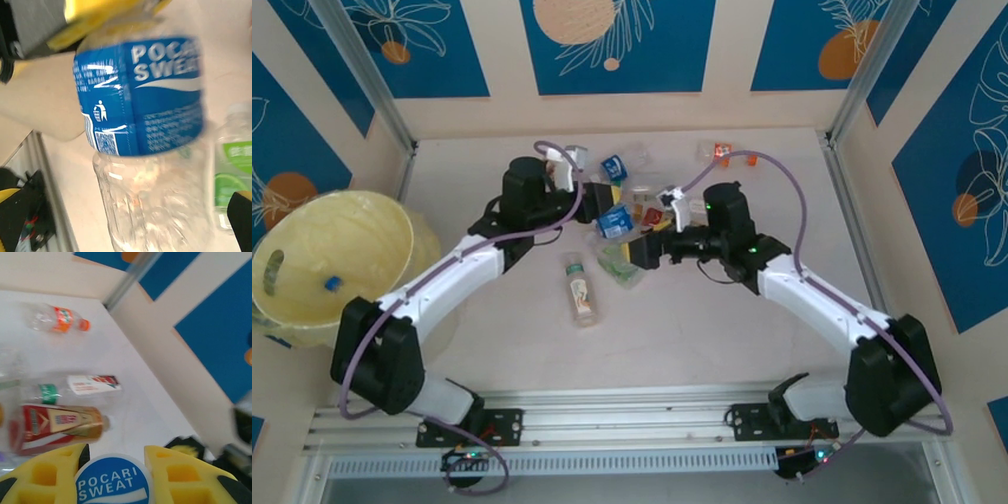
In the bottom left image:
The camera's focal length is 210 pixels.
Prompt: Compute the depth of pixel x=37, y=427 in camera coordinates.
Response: 0.271 meters.

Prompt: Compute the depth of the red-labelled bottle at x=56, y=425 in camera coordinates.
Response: 0.291 meters.

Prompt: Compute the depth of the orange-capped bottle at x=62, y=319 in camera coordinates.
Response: 0.457 meters.

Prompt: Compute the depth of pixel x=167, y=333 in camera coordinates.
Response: 0.720 meters.

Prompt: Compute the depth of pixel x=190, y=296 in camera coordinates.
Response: 0.656 meters.

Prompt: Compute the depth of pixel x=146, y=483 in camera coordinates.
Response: 0.073 meters.

